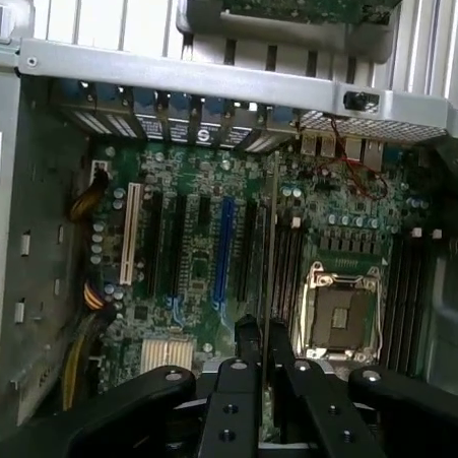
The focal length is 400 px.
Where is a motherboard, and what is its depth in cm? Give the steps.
Pixel: (193, 221)
Opposite edges: (87, 266), (389, 256)
Size in pixels = sqrt((389 - 87)^2 + (266 - 256)^2) = 302 px
Physical size: about 27.7 cm
Depth = focal length * physical size / size in pixels = 400 * 27.7 / 302 = 36.7 cm
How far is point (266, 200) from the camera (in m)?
0.364
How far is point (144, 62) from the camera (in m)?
0.197
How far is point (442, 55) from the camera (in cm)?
39.4
